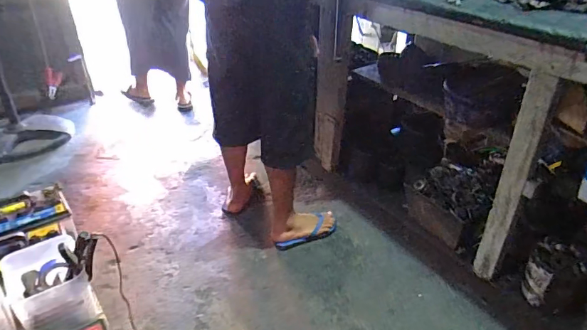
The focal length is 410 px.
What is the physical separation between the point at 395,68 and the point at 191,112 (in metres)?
1.229

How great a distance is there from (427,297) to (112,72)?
2.199m

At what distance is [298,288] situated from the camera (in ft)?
4.196

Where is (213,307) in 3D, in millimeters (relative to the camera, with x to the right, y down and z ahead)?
(-219, 406, 1245)

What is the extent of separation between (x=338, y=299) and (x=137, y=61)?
1715mm

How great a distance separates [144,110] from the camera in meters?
2.352

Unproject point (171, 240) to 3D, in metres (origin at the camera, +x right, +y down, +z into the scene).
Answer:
(-0.406, 0.252, 1.487)

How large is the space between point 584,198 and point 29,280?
110.5 cm

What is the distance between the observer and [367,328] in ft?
3.762

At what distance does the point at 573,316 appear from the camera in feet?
3.299

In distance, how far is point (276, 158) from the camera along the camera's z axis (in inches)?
52.56

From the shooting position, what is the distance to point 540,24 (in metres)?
0.829

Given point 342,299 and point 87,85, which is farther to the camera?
point 87,85

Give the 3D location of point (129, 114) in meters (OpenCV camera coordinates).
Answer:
(-0.864, -0.276, 2.326)

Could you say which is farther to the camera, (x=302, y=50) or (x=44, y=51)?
(x=44, y=51)

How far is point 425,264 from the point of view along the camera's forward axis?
136.5 centimetres

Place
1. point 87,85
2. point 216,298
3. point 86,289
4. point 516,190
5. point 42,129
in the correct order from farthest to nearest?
point 87,85 → point 42,129 → point 216,298 → point 516,190 → point 86,289

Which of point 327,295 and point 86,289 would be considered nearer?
point 86,289

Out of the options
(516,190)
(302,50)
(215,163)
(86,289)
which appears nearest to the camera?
(86,289)

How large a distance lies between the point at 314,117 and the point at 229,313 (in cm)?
80.8

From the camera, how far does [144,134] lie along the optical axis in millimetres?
2144

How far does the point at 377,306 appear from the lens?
3.968ft

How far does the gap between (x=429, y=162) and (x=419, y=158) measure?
0.045 meters
